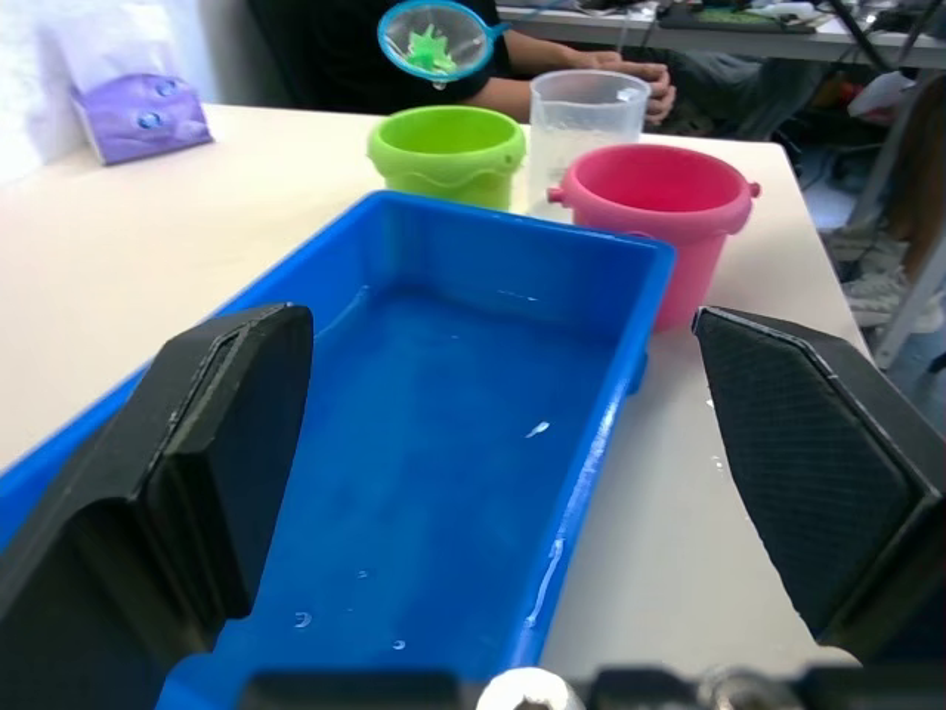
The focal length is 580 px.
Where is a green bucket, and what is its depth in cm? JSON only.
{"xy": [470, 136], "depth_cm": 45.7}
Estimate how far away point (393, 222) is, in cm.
36.8
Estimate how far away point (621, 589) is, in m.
0.23
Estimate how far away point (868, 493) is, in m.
0.06
